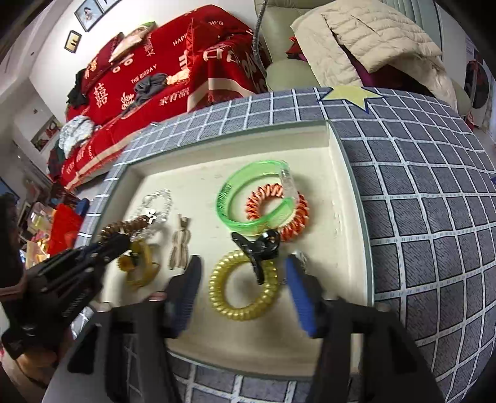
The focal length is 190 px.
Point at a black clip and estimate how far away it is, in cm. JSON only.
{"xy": [264, 248], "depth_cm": 12.8}
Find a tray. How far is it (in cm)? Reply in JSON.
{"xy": [271, 346], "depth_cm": 10.9}
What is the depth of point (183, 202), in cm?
20.9
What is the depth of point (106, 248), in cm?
14.6
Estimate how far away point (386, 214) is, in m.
0.13
